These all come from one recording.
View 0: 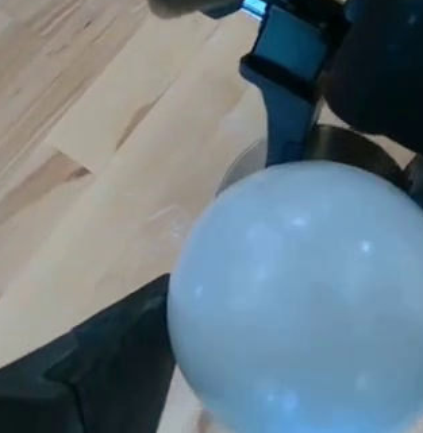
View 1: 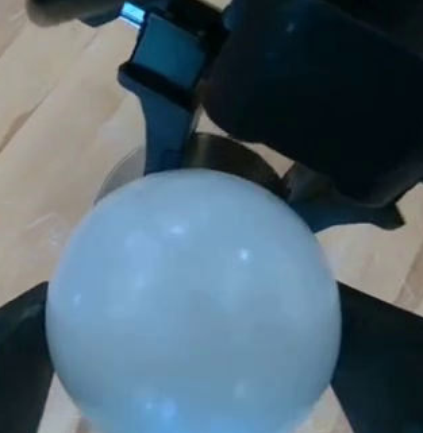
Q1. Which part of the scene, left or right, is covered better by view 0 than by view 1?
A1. Left

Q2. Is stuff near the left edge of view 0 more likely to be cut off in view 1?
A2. Yes

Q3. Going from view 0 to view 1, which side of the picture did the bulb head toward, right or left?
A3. Left

